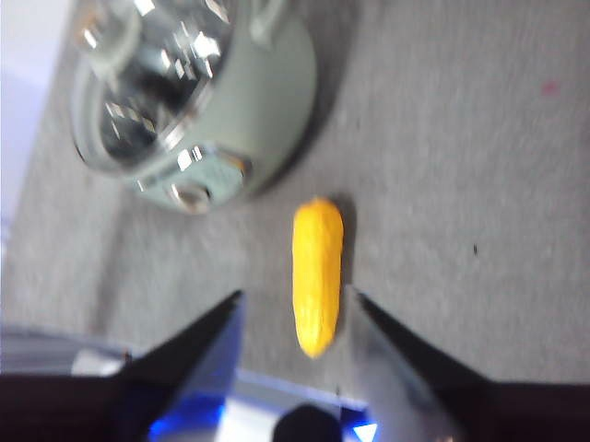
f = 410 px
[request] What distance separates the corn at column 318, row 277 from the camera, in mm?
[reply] Somewhere near 356 millimeters.
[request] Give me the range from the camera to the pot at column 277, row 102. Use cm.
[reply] That's 37.3 centimeters.
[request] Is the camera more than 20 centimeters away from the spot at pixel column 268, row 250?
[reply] Yes
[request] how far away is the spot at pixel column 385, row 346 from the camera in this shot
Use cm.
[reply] 9.6 centimeters from the camera.
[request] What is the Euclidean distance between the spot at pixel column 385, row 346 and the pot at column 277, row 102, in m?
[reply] Approximately 0.311 meters.
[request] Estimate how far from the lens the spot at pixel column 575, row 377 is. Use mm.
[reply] Maybe 260 millimeters.
